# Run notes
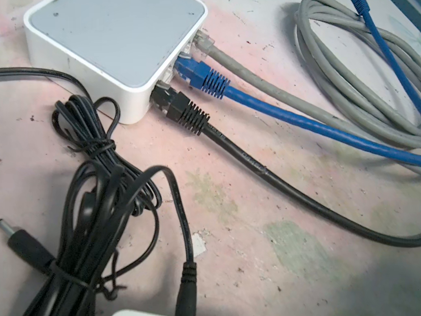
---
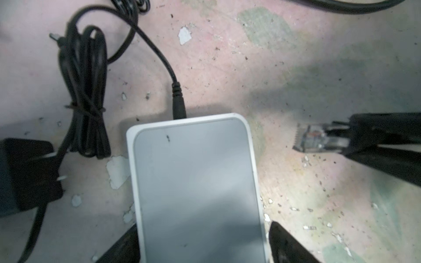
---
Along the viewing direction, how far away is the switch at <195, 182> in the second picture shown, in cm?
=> 8.2 centimeters.
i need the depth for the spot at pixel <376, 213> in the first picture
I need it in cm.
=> 21.3 centimeters.
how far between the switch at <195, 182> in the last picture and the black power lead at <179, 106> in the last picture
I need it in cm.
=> 4.5 centimeters.
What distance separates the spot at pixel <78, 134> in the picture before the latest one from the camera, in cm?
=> 12.7 centimeters.
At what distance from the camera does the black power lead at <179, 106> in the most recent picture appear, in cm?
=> 9.3 centimeters.
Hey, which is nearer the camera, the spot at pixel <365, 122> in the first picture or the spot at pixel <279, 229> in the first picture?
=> The spot at pixel <279, 229> in the first picture.
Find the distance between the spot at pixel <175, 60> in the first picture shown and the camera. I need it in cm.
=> 17.3 centimeters.
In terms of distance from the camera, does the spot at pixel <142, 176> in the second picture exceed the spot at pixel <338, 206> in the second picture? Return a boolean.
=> False
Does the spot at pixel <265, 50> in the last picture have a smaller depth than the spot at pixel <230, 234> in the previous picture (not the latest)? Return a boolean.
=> True
